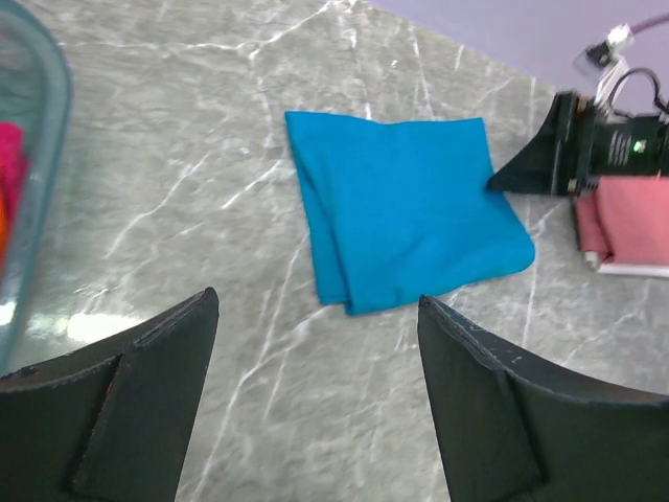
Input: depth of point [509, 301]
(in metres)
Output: Approximately 0.489 m
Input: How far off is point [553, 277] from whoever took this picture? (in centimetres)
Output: Approximately 53.6 cm
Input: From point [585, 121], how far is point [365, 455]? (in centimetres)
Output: Approximately 38.4 cm
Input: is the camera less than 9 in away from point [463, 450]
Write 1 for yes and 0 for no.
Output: 1
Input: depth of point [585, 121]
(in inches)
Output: Approximately 15.9 in
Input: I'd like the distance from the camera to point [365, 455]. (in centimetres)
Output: Approximately 35.8 cm
